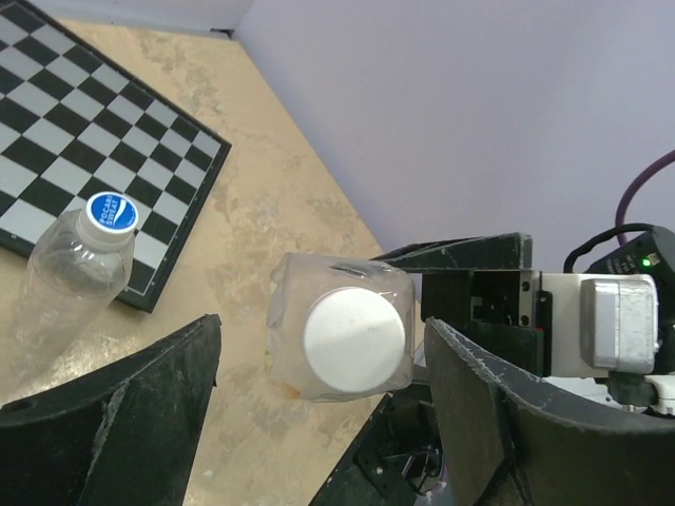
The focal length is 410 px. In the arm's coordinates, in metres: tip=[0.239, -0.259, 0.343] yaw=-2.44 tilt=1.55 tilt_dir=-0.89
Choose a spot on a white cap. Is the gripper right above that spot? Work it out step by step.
White cap: pixel (354, 329)
Where the gripper would land: (314, 328)
Gap right in the image ≈ 0.013 m
Gap up in the image ≈ 0.001 m
Image right, in the arm's axes = (cos(yaw), sin(yaw)) = (cos(-2.44), sin(-2.44)) = (-0.764, -0.645)
Image up, in the arm's axes = (-sin(yaw), cos(yaw)) = (0.645, -0.764)
Move = gap right × image right + gap up × image up = 0.013 × (-0.764, -0.645) + 0.001 × (0.645, -0.764) = (-0.009, -0.009) m
New position = tip + move = (0.239, -0.259) + (-0.009, -0.009) = (0.230, -0.268) m
Length of the move = √((-0.009)² + (-0.009)²) = 0.013 m
Lined up (within 0.02 m)? 0.013 < 0.02, so yes
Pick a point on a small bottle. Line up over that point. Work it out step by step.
Small bottle: pixel (78, 271)
Where the gripper would land: (314, 328)
Gap right in the image ≈ -0.075 m
Gap up in the image ≈ 0.085 m
Image right, in the arm's axes = (cos(yaw), sin(yaw)) = (cos(-2.44), sin(-2.44)) = (-0.764, -0.645)
Image up, in the arm's axes = (-sin(yaw), cos(yaw)) = (0.645, -0.764)
Move = gap right × image right + gap up × image up = -0.075 × (-0.764, -0.645) + 0.085 × (0.645, -0.764) = (0.112, -0.017) m
New position = tip + move = (0.239, -0.259) + (0.112, -0.017) = (0.351, -0.276) m
Length of the move = √(0.112² + (-0.017)²) = 0.113 m
Lined up before the move (within 0.02 m)? 0.113 ≥ 0.02, so no
